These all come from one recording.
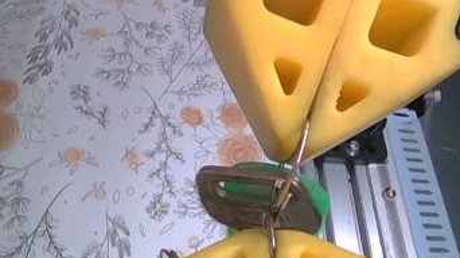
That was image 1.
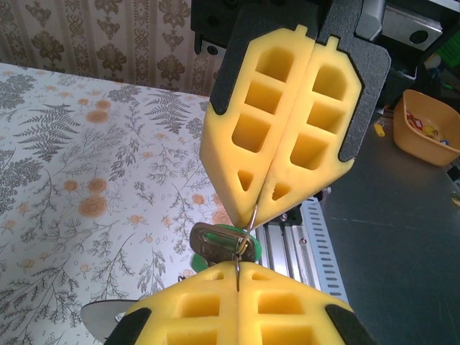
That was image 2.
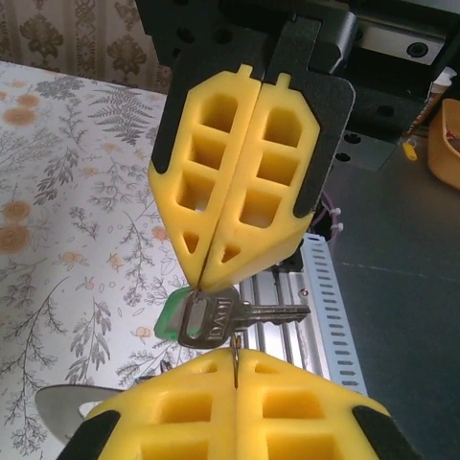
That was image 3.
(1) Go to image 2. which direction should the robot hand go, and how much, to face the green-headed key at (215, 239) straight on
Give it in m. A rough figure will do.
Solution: 0.01 left, 0.01 up
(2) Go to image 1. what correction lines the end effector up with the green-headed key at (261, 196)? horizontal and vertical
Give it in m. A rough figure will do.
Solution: 0.00 left, 0.01 up
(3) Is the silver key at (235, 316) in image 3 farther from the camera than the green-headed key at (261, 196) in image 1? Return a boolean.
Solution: true
